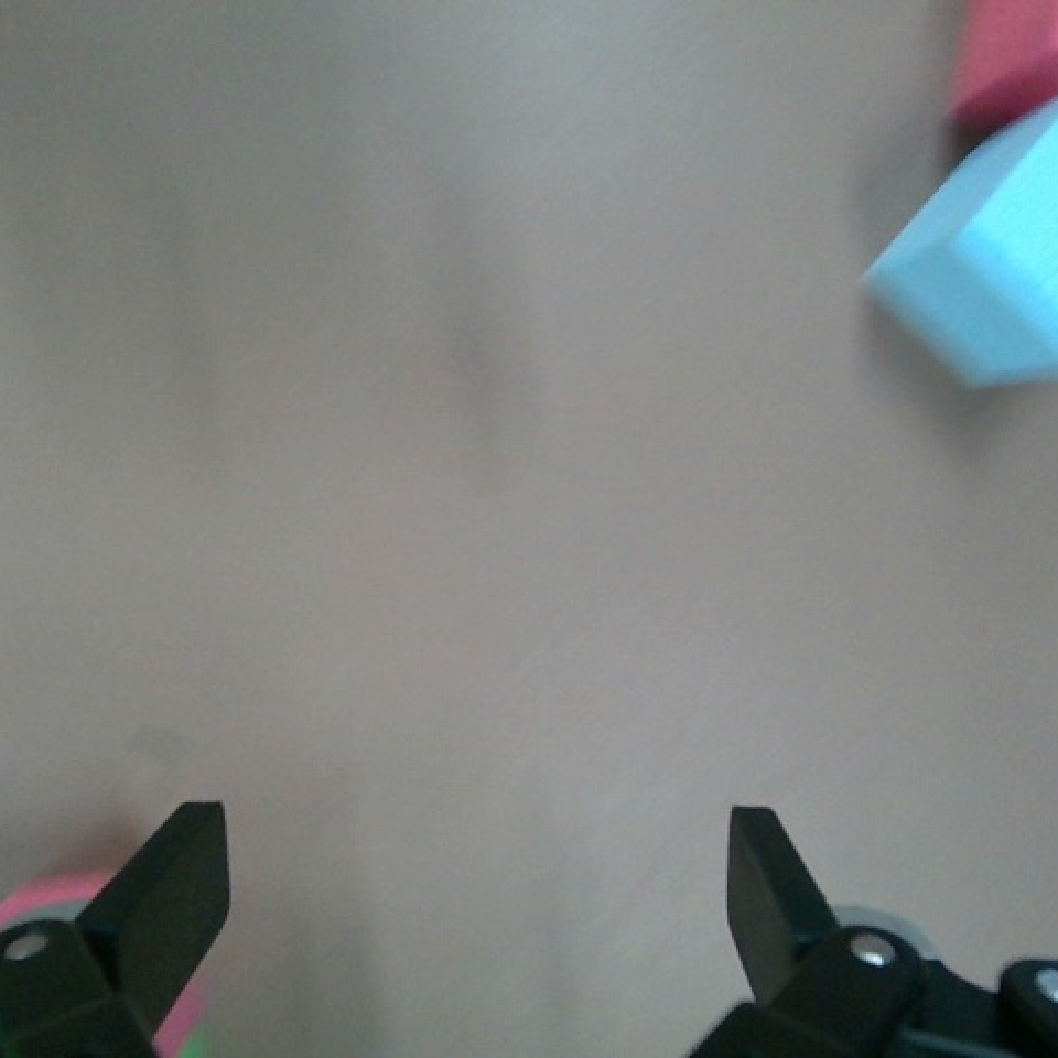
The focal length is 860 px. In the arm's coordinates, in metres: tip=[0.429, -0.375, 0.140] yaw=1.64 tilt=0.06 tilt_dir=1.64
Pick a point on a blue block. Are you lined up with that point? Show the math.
Blue block: pixel (1050, 241)
Going straight down, the gripper lands at: (478, 672)
Gap right in the picture ≈ 0.171 m
Gap up in the picture ≈ 0.138 m
Picture right, in the arm's axes = (cos(yaw), sin(yaw)) = (cos(1.64), sin(1.64)) = (-0.069, 0.998)
Picture up, in the arm's axes = (-sin(yaw), cos(yaw)) = (-0.998, -0.069)
Move = gap right · picture right + gap up · picture up = 0.171 · (-0.069, 0.998) + 0.138 · (-0.998, -0.069) = (-0.150, 0.161) m
Goal = tip + move = (0.429, -0.375) + (-0.150, 0.161) = (0.279, -0.214) m
Distance to move = √((-0.150)² + 0.161²) = 0.220 m
Lined up (within 0.02 m)? 0.220 ≥ 0.02, so no
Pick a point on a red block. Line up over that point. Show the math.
Red block: pixel (1026, 49)
Going straight down, the gripper lands at: (478, 672)
Gap right in the picture ≈ 0.175 m
Gap up in the picture ≈ 0.200 m
Picture right, in the arm's axes = (cos(yaw), sin(yaw)) = (cos(1.64), sin(1.64)) = (-0.069, 0.998)
Picture up, in the arm's axes = (-sin(yaw), cos(yaw)) = (-0.998, -0.069)
Move = gap right · picture right + gap up · picture up = 0.175 · (-0.069, 0.998) + 0.200 · (-0.998, -0.069) = (-0.212, 0.161) m
Goal = tip + move = (0.429, -0.375) + (-0.212, 0.161) = (0.217, -0.214) m
Distance to move = √((-0.212)² + 0.161²) = 0.266 m
Lined up before moving (within 0.02 m)? 0.266 ≥ 0.02, so no
